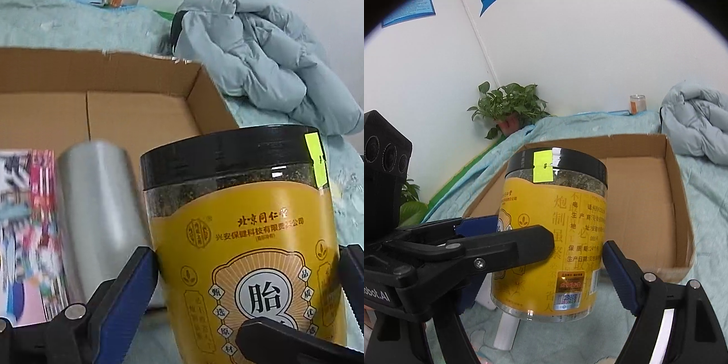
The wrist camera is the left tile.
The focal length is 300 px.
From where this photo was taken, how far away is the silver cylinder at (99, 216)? 0.238 m.
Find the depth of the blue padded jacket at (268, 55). 0.556 m.
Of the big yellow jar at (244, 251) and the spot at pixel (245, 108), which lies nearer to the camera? The big yellow jar at (244, 251).
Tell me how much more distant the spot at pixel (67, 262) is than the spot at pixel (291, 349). 0.153 m.
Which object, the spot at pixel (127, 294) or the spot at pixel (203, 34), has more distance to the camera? The spot at pixel (203, 34).
